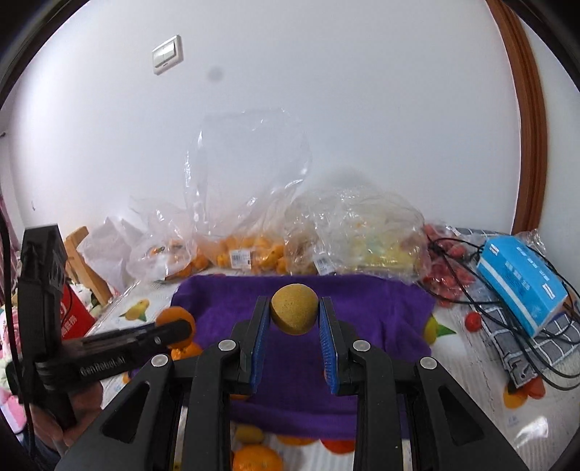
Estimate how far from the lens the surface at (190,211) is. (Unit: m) The depth is 0.248 m.
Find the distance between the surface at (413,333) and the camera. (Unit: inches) Roughly 7.9 in.
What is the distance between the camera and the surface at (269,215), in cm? About 34.6 cm from the camera.
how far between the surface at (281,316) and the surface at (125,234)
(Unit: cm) Approximately 66.8 cm.
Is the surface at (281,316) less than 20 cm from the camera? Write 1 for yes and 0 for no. 1
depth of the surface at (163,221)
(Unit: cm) Roughly 33.1 cm.
